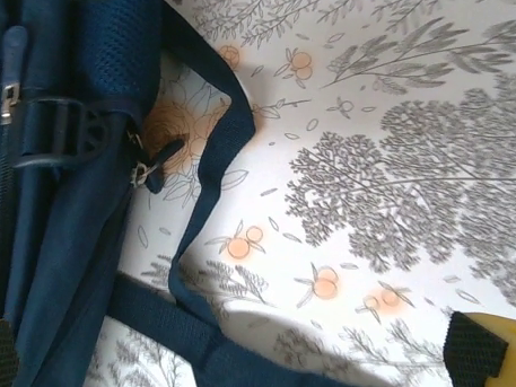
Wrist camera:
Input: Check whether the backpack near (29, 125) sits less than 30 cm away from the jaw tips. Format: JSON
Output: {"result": true}
